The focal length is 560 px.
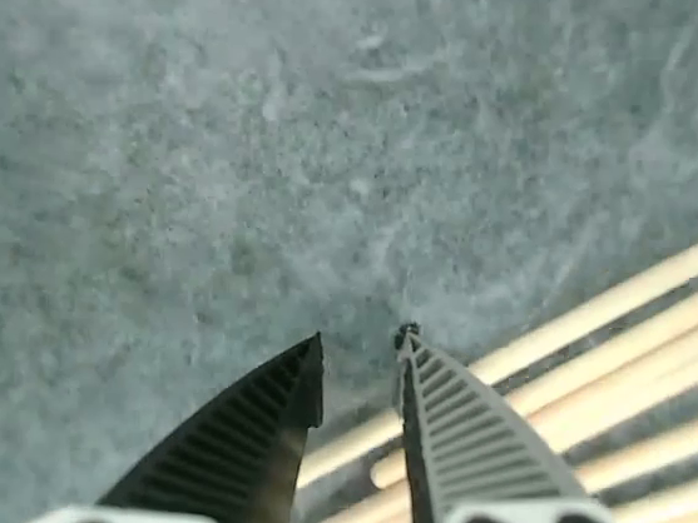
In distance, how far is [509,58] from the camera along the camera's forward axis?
0.108 metres

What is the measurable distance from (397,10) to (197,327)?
0.265ft

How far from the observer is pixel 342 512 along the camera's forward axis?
140 mm

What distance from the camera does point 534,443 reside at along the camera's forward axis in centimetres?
9.2

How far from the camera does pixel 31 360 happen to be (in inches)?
5.54

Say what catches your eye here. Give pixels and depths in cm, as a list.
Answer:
- loose chopsticks (598, 355): 12.0 cm

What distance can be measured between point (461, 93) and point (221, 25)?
5.0 centimetres

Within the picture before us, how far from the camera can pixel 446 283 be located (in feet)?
0.397

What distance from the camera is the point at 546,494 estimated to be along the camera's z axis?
0.263 ft

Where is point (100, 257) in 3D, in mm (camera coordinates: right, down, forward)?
(-57, -1, 131)

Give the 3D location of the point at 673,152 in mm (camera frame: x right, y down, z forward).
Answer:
(62, -21, 108)

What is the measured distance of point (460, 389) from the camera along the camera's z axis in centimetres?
10.8

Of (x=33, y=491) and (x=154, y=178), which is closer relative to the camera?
(x=154, y=178)

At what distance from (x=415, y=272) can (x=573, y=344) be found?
37 mm

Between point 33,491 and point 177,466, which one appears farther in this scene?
point 33,491

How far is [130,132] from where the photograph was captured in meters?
0.122
